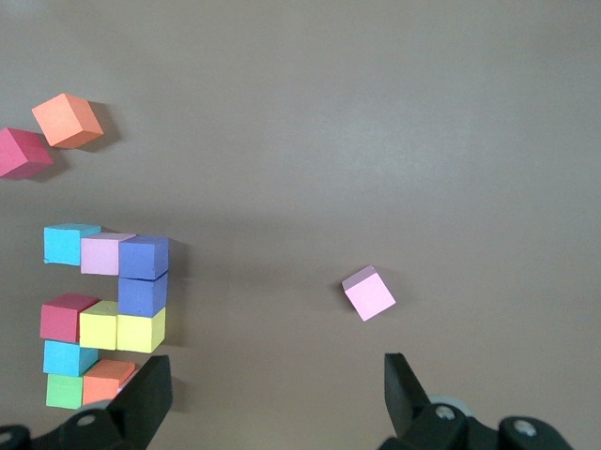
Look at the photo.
Compute the distance along the gripper's forward axis from the finger tips to the pink block located at x=366, y=290.
Roughly 401 mm.

Determine the left-right offset of the pink block located at x=366, y=290 from the fingertips.
Right: 116 mm.

